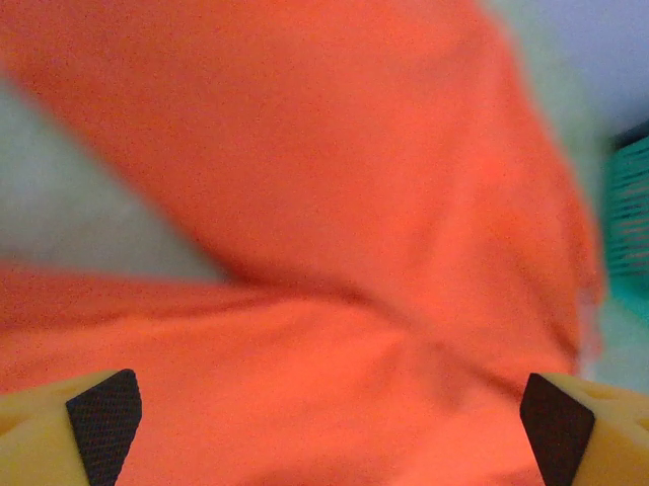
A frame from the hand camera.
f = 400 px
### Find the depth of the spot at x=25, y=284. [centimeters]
approx. 14.2 cm

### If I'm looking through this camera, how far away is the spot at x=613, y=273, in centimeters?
approx. 46.9 cm

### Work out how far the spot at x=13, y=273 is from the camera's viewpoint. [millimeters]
approx. 141 mm

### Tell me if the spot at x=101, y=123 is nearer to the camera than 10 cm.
nope

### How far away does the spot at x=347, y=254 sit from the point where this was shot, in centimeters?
approx. 23.8 cm

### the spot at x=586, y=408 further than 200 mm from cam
nope

